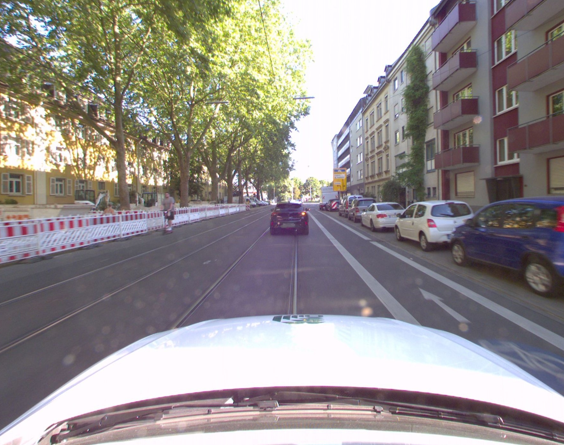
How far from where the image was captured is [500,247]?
560 centimetres

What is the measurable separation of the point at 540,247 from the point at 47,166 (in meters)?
34.5

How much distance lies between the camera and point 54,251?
31.8 ft

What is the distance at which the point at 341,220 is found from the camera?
72.1 feet

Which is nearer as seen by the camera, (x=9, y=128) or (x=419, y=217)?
(x=419, y=217)

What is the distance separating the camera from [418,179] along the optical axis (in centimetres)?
2444

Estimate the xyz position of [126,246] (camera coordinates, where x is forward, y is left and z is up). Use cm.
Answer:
(1090, 525, -78)

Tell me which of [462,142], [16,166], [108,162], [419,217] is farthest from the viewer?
[108,162]

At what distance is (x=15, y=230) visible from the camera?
8486mm

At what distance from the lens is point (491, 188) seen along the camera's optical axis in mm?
16593

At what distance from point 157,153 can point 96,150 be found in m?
15.8

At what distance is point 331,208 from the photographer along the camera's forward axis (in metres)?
33.8

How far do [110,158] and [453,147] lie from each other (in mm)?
36243

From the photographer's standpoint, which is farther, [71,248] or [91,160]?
[91,160]

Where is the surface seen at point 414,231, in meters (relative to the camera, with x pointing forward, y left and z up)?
(9.83, -4.30, -0.26)

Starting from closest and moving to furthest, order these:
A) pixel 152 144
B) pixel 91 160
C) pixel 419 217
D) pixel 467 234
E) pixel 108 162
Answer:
pixel 467 234 < pixel 419 217 < pixel 91 160 < pixel 108 162 < pixel 152 144

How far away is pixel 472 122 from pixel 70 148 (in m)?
34.8

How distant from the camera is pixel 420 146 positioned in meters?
24.4

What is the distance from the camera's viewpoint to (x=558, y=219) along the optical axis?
451 cm

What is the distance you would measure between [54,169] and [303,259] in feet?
100

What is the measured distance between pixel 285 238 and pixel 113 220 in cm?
701

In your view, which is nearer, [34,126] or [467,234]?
[467,234]

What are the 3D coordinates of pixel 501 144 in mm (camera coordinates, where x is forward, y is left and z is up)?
(16474, -12269, 4272)
